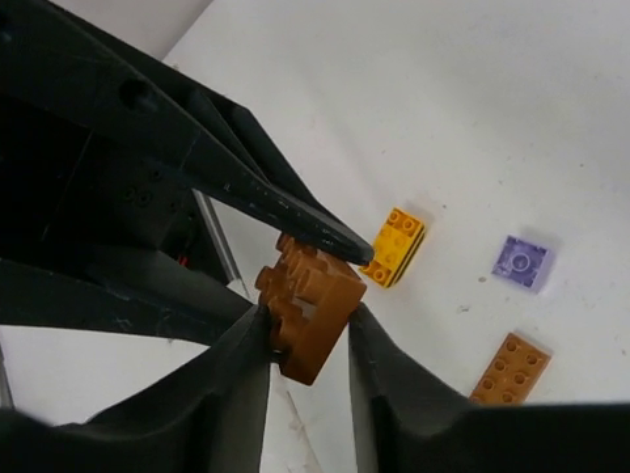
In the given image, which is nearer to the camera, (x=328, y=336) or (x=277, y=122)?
(x=328, y=336)

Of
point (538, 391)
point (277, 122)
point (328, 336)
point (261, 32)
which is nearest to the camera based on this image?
point (328, 336)

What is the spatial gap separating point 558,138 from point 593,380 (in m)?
0.177

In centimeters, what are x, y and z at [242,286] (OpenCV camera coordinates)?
(-7.5, 5.2, 54.7)

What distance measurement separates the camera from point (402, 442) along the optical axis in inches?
1.73

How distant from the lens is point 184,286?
17.0cm

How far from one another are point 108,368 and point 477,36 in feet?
1.851

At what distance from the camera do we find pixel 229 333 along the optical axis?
0.118 metres

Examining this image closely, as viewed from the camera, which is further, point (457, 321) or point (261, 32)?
point (261, 32)

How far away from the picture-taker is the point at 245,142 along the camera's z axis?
186mm

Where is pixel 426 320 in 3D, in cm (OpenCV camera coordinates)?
(9.0, 6.8, 41.6)

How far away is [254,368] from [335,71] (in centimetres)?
47.1

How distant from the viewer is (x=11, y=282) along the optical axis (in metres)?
0.134

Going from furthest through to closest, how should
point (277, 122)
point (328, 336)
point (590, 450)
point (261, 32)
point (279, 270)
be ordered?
point (261, 32), point (277, 122), point (279, 270), point (328, 336), point (590, 450)

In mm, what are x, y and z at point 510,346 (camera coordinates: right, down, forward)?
(139, 79, 364)

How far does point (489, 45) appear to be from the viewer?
1.438ft

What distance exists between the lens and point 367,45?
0.520 metres

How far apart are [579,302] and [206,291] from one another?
282 mm

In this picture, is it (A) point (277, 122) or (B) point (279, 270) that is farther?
(A) point (277, 122)

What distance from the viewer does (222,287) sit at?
18.7 cm

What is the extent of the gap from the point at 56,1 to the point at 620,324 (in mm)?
689

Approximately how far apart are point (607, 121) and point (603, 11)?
0.090 metres

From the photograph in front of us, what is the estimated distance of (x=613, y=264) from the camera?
34.3 cm
